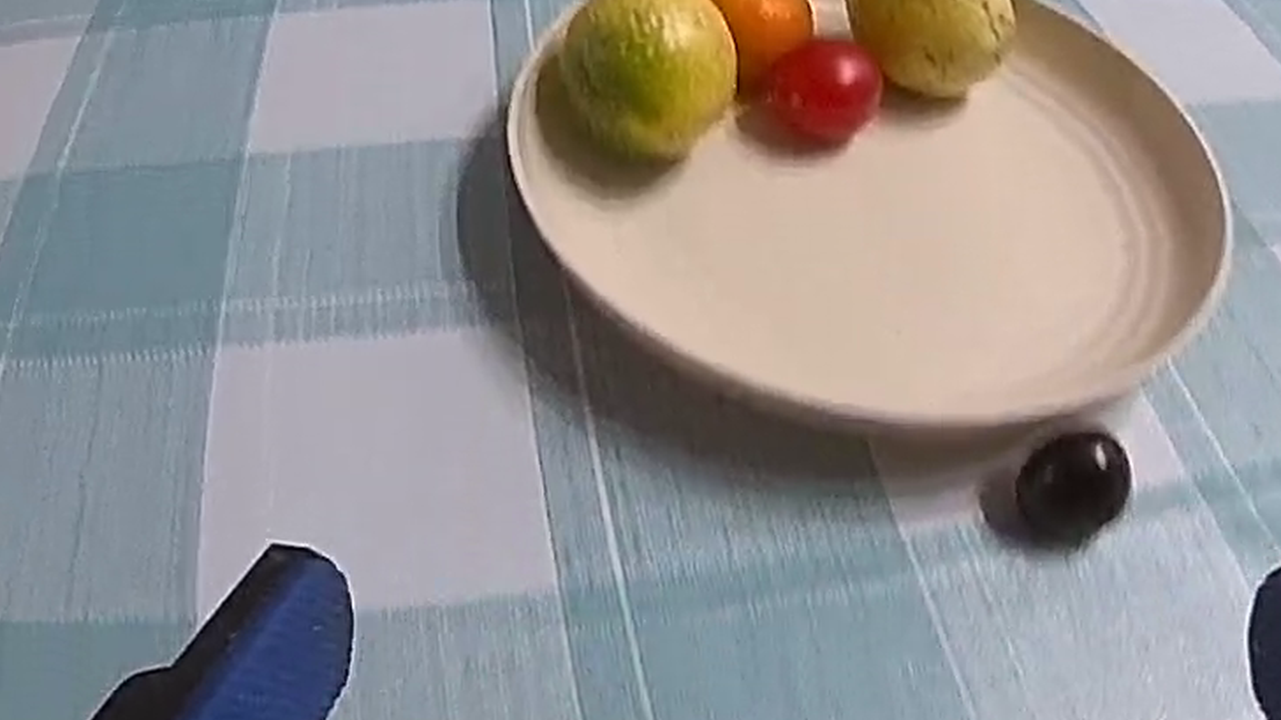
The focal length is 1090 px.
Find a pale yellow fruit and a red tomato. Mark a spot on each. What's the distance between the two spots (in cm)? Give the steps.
Pale yellow fruit: at (931, 11), depth ≈ 30.4 cm
Red tomato: at (824, 90), depth ≈ 29.5 cm
Gap across the image ≈ 3.9 cm
Depth gap = 30.4 - 29.5 = 0.9 cm
Straight-line distance = √(gap across the image² + depth gap²) = √(3.9² + 0.9²) = 4.0 cm
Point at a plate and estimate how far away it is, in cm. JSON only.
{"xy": [1019, 249], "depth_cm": 29.2}
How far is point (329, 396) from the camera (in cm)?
22.8
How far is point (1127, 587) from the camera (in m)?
0.222
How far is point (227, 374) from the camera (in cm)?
22.7
